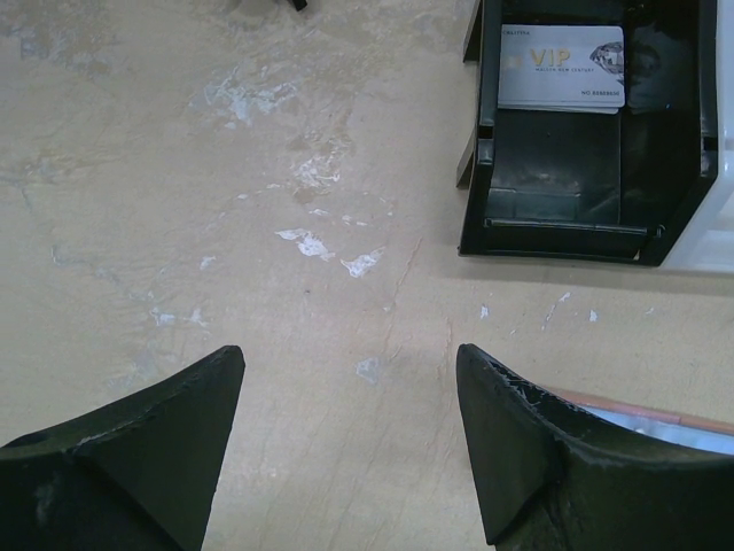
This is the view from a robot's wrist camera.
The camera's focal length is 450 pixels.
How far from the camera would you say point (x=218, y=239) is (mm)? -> 309
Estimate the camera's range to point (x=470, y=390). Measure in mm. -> 127
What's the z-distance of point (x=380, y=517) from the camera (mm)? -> 287
